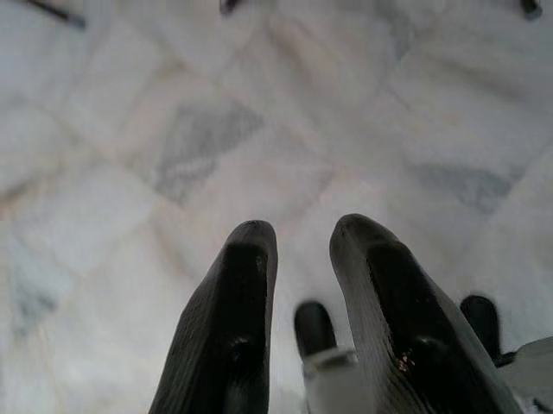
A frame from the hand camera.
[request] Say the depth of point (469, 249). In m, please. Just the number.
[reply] 0.663
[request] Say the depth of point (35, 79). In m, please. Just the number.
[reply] 0.808
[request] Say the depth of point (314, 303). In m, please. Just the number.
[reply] 0.660
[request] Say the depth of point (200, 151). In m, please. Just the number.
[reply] 0.728
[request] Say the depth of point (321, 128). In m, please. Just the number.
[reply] 0.715
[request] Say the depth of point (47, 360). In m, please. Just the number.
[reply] 0.691
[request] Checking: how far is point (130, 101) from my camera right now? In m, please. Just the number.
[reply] 0.781
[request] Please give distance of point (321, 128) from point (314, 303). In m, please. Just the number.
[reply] 0.346
